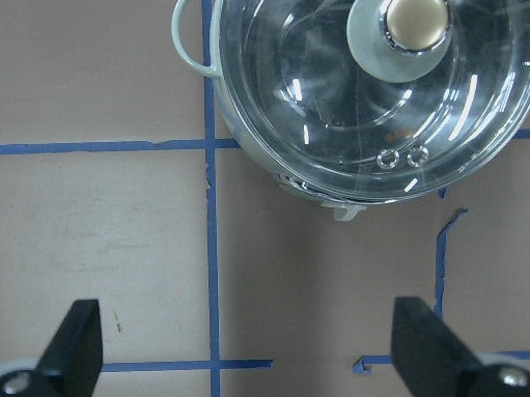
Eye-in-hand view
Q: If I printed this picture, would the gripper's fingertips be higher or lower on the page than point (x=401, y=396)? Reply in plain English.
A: The gripper's fingertips are higher in the picture.
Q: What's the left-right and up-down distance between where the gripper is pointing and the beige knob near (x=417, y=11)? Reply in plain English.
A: Just 10.8cm to the right and 11.8cm up.
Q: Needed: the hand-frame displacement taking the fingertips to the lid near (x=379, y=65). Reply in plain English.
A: 9.3cm to the right, 8.7cm up and 17.7cm forward, gripper frame.
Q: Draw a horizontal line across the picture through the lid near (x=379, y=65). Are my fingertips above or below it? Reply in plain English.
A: In the picture, the fingertips are below the lid near (x=379, y=65).
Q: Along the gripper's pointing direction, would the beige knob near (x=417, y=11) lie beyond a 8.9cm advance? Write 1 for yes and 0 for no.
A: 1
